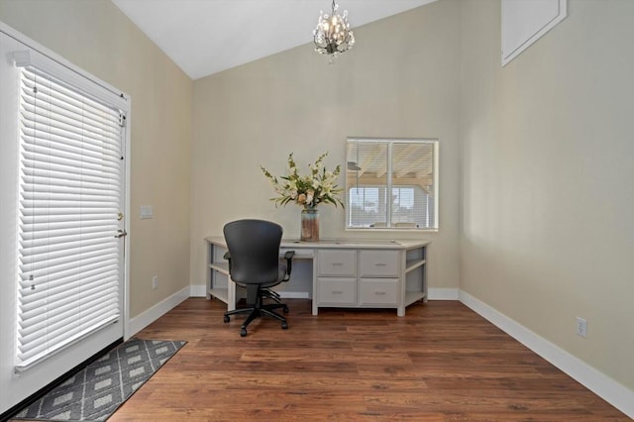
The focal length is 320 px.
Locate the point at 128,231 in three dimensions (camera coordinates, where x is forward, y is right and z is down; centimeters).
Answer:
(278, -161, 17)

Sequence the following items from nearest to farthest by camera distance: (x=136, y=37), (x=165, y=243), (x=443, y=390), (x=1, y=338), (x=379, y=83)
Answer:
(x=1, y=338) < (x=443, y=390) < (x=136, y=37) < (x=165, y=243) < (x=379, y=83)

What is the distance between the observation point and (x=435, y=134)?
4.14 metres

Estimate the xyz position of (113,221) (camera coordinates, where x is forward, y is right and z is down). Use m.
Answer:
(2.60, -1.63, 0.08)

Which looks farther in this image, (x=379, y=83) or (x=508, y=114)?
(x=379, y=83)

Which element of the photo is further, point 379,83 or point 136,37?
point 379,83

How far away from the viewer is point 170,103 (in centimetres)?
357

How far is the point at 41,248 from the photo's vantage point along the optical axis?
1.93 meters

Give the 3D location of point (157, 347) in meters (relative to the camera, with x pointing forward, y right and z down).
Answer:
(2.65, -1.31, 1.11)

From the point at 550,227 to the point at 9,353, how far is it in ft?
11.7

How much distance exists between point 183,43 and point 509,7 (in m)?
3.17

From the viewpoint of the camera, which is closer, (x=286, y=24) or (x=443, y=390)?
(x=443, y=390)

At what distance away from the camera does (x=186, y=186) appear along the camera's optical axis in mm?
4023

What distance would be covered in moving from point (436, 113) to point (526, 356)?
2862mm

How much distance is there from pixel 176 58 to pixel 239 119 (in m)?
0.94

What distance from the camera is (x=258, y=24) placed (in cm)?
349

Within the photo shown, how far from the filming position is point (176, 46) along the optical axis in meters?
3.36

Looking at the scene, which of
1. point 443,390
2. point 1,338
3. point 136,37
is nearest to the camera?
point 1,338

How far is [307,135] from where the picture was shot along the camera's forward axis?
163 inches

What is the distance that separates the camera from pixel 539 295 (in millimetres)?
2611

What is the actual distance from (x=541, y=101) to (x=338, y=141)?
218cm

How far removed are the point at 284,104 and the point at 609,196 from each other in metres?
3.34

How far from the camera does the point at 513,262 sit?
2971mm
